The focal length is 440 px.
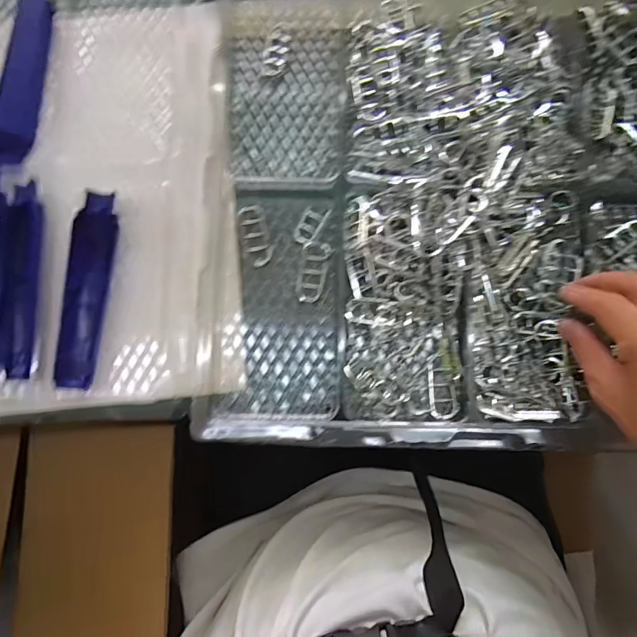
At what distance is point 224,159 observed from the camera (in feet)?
1.290

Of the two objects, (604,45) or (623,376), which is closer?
(623,376)

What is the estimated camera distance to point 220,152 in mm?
393

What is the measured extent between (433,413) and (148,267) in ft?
0.885

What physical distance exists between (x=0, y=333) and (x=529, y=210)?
45.3cm

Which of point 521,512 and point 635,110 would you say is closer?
point 635,110

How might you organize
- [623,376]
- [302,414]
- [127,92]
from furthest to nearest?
[127,92] > [302,414] > [623,376]

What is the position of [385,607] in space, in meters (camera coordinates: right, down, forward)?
(0.048, 0.206, 0.312)

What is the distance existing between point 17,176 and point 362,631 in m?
0.454

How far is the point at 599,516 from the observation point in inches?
29.53

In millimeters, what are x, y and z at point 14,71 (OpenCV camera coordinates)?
(-284, -231, 410)

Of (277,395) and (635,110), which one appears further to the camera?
(635,110)

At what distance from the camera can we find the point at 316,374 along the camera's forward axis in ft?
1.215

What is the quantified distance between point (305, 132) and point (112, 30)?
21.5cm

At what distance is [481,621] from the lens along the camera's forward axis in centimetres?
31.2

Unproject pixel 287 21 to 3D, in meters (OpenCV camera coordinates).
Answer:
(-0.031, -0.292, 0.431)

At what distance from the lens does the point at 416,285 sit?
1.212 ft

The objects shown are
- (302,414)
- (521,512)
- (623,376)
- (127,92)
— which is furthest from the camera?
(521,512)

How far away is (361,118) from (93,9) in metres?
0.285

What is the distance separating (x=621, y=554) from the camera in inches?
28.35

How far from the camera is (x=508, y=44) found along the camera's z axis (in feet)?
1.338

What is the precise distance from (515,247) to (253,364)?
241 millimetres

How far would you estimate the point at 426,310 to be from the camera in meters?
0.369
